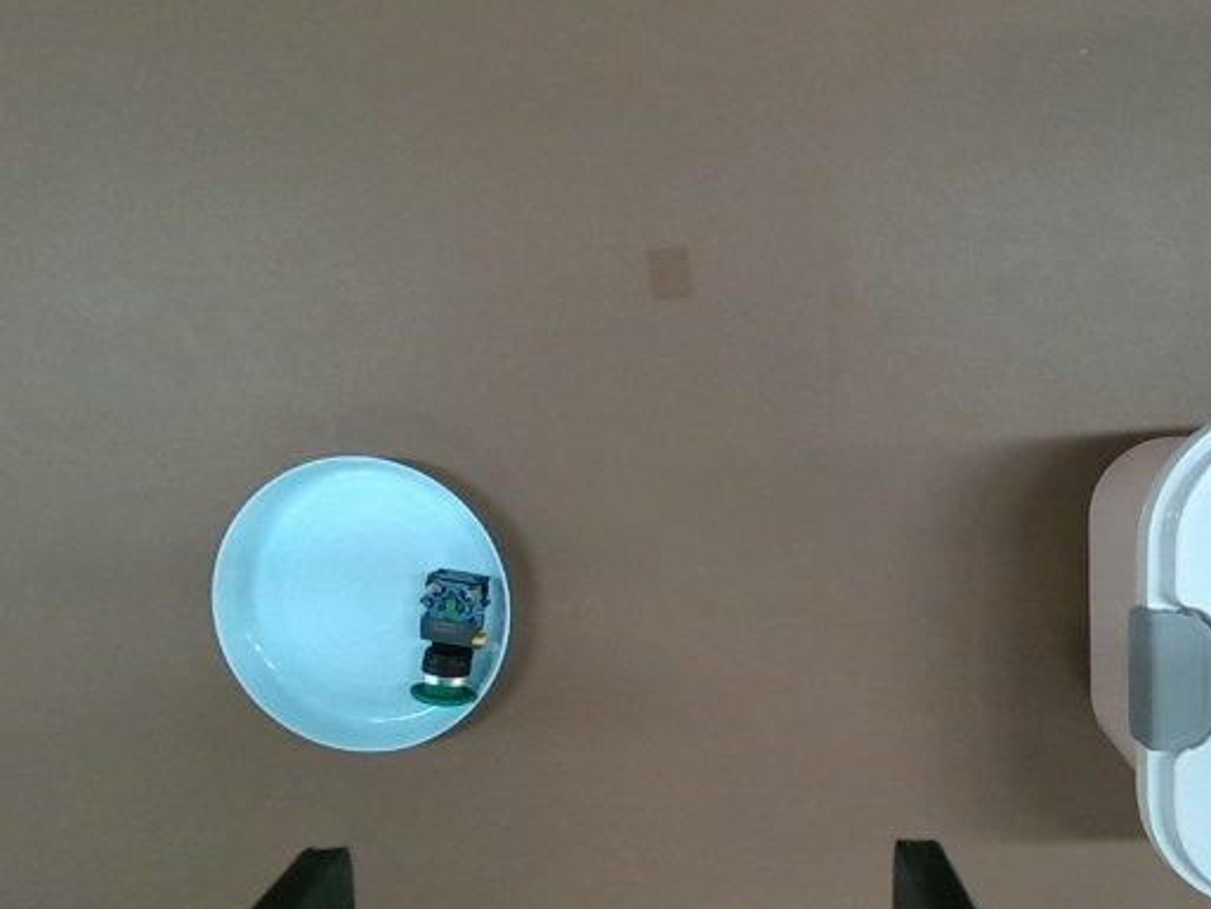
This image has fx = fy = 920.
**Quick check: the blue plate wider than 20 in? Return JSON.**
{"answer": false}

